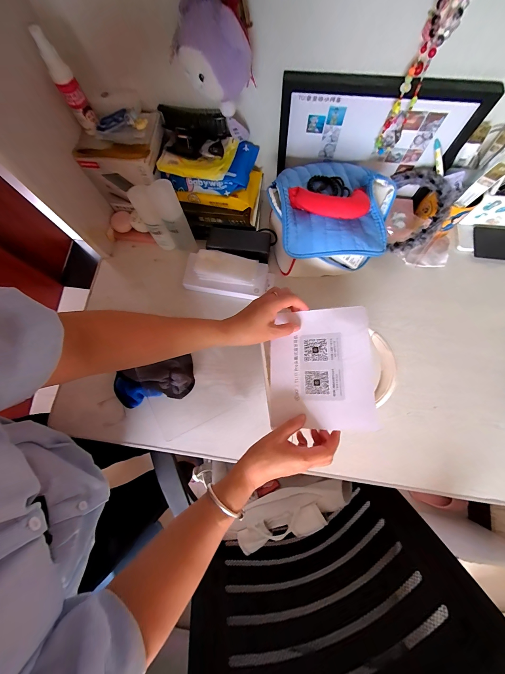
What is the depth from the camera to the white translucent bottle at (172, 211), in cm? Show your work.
Opposite edges: (157, 179), (189, 252)
Actual size parallel to the image plane ~ 15.4 cm
Size in the image = sqrt((189 - 157)**2 + (252 - 179)**2) = 80 px
Focal length ~ 250 px
Depth = focal length * actual size / size in the image = 250 * 15.4 / 80 = 48.1 cm
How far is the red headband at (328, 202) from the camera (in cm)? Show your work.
Opposite edges: (290, 202), (370, 205)
Actual size parallel to the image plane ~ 13.7 cm
Size in the image = sqrt((370 - 290)**2 + (205 - 202)**2) = 80 px
Depth = focal length * actual size / size in the image = 250 * 13.7 / 80 = 42.8 cm
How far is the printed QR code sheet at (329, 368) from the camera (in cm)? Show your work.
Opposite edges: (327, 308), (328, 431)
Actual size parallel to the image plane ~ 18.9 cm
Size in the image = sqrt((328 - 327)**2 + (431 - 308)**2) = 123 px
Depth = focal length * actual size / size in the image = 250 * 18.9 / 123 = 38.4 cm
